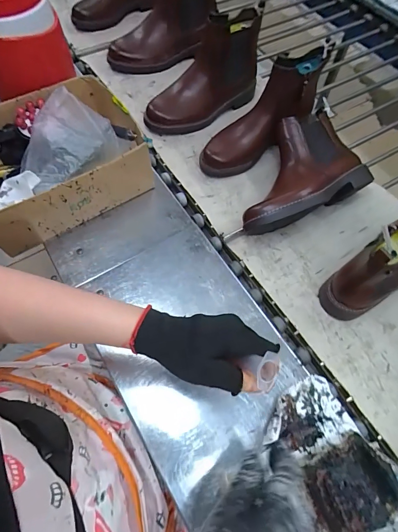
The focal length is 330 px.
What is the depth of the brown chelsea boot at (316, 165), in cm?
58.7
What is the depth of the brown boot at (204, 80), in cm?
64.6
